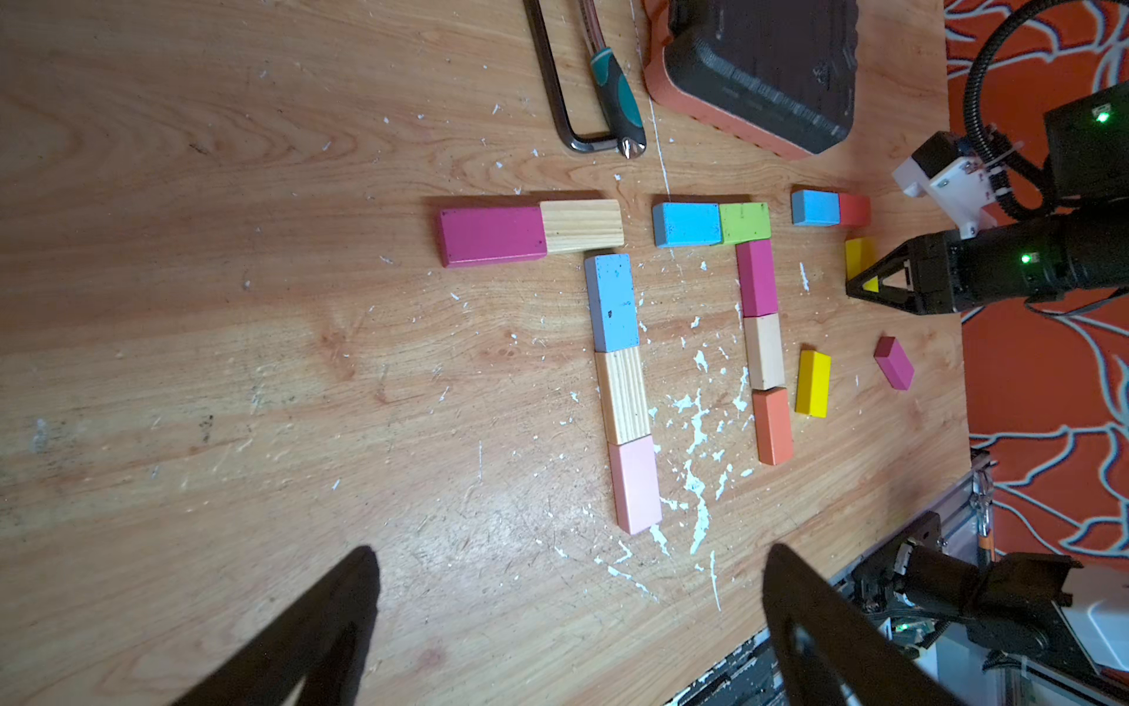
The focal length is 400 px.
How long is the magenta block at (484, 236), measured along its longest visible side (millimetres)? It comes to about 61 mm.
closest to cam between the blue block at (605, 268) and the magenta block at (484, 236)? The magenta block, I think.
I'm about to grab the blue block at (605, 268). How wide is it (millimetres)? 31 mm or so.
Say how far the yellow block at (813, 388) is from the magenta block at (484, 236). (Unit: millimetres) ~332 mm
